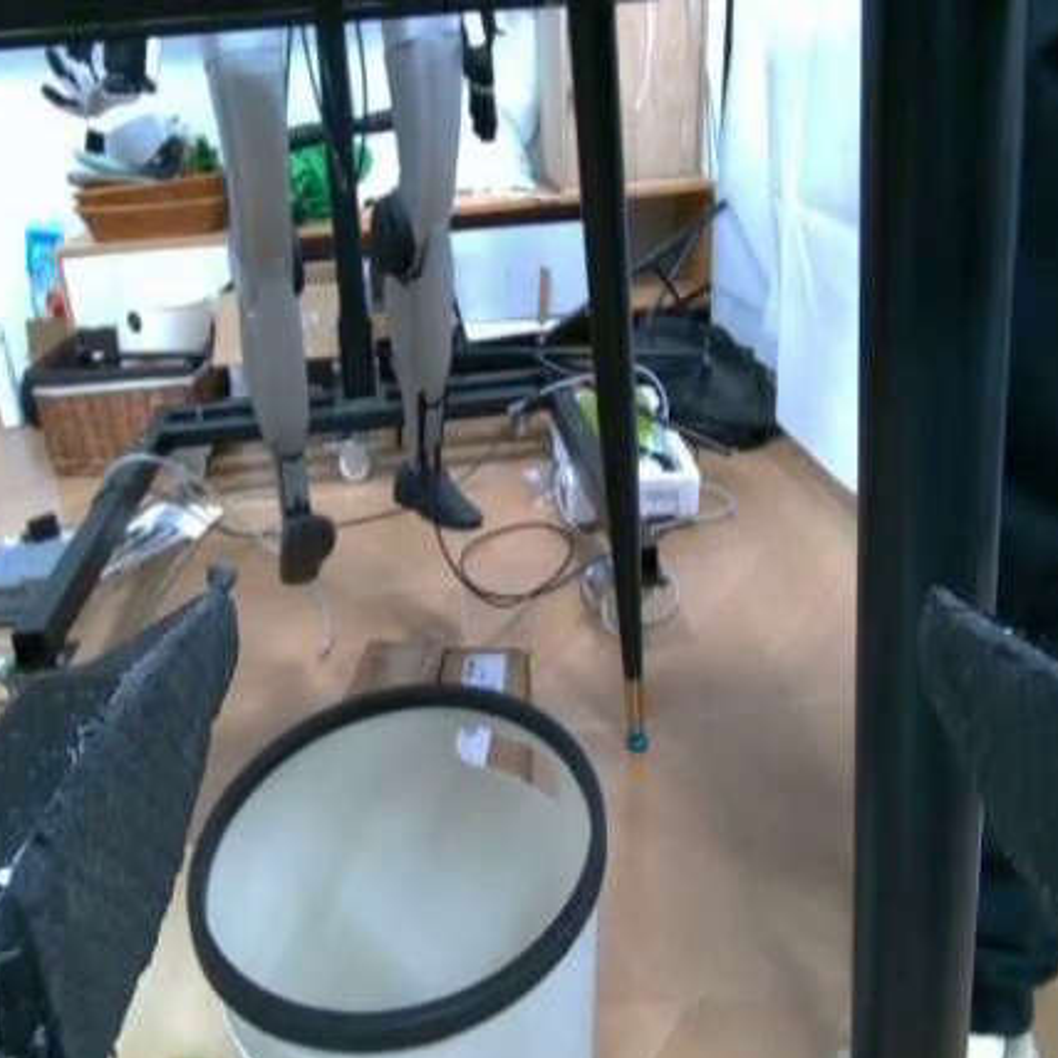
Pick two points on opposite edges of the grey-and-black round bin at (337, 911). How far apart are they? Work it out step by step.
Actual span ~ 21.0 cm
Edge pixels: (189, 911), (595, 911)
Apparent span = 595 - 189 = 406 px
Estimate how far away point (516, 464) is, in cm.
197.8
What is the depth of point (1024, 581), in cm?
61.2
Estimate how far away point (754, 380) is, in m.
2.081
